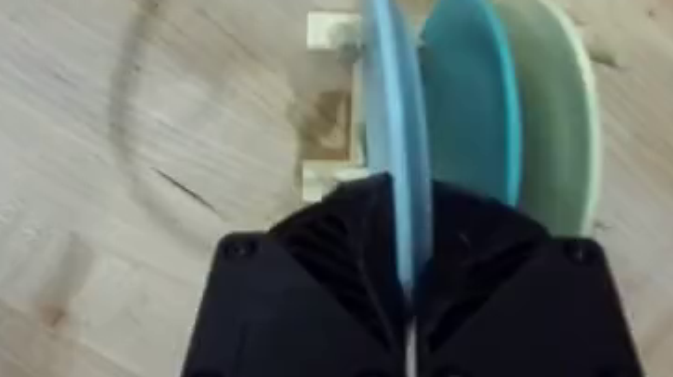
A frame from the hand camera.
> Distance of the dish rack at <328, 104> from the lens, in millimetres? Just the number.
305
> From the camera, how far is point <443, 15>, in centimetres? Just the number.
24.1
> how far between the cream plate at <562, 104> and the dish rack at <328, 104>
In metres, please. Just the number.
0.124
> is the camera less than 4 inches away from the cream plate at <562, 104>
No.
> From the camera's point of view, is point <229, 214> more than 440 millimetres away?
No.
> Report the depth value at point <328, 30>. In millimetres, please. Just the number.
278
